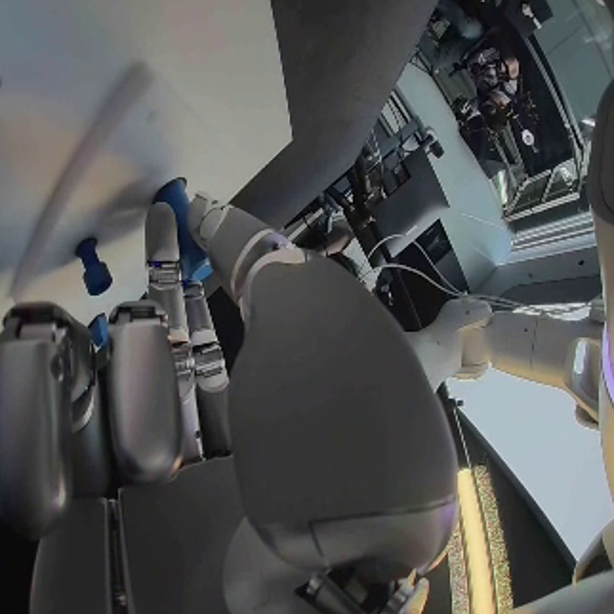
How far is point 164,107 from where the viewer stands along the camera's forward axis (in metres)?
0.077

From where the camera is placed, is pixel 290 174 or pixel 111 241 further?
pixel 290 174

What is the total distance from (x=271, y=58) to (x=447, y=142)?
318.3cm

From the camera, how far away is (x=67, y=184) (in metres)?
0.060

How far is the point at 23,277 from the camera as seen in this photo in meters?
0.066

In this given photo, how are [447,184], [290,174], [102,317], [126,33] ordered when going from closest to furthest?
[126,33] → [102,317] → [290,174] → [447,184]

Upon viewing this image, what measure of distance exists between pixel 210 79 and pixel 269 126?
0.271 feet

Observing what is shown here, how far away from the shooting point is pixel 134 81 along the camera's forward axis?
0.057 m

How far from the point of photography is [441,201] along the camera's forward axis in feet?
4.546

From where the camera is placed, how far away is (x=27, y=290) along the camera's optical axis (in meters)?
0.071

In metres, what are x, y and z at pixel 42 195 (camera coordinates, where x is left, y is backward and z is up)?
(0.090, -0.053, 0.033)

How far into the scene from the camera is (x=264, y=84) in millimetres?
119

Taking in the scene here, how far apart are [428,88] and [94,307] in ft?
10.802

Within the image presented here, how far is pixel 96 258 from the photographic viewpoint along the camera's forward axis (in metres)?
0.091

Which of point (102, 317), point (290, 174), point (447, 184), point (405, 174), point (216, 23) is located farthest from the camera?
point (447, 184)

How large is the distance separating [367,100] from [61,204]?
32.5 centimetres

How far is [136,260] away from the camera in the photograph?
0.150m

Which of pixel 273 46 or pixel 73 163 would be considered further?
pixel 273 46

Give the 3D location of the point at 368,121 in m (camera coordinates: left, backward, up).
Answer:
(-0.108, -0.369, 0.234)

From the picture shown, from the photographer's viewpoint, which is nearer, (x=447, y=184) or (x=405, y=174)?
(x=405, y=174)

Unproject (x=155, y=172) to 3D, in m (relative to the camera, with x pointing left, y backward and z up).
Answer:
(0.069, -0.098, 0.051)

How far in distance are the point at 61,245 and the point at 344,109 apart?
0.910 feet

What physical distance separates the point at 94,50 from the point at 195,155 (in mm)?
79
